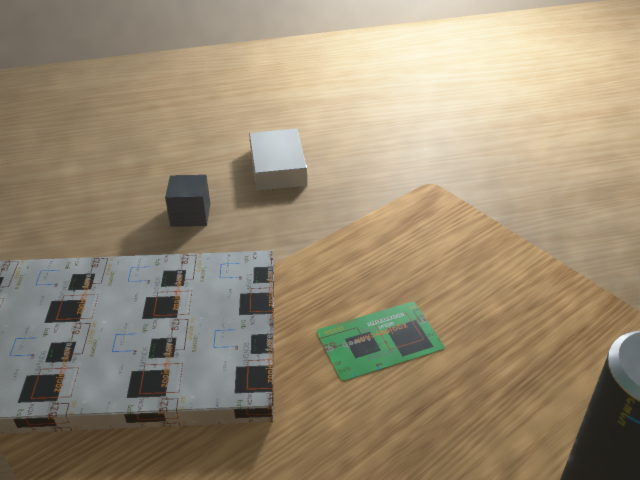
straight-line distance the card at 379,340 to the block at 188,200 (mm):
218
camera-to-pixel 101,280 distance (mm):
584
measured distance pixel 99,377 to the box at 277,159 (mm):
289
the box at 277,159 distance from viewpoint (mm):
706
